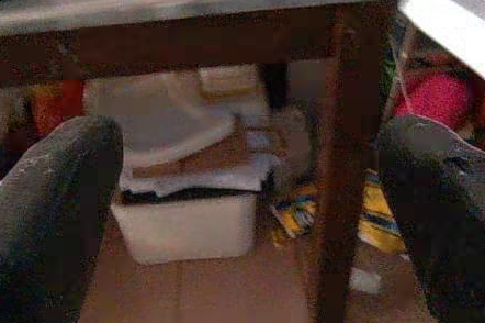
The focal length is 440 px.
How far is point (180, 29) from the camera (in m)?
0.46
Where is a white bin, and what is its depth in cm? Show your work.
Location: (214, 227)
Opposite edges: (122, 231), (253, 227)
Size in the image = sqrt((253 - 122)^2 + (231 - 227)^2) = 131 px
True size ≈ 27.9 cm
Distance = focal length * true size / size in the image = 440 * 27.9 / 131 = 93.7 cm
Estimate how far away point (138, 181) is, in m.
0.90
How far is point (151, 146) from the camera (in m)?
0.92
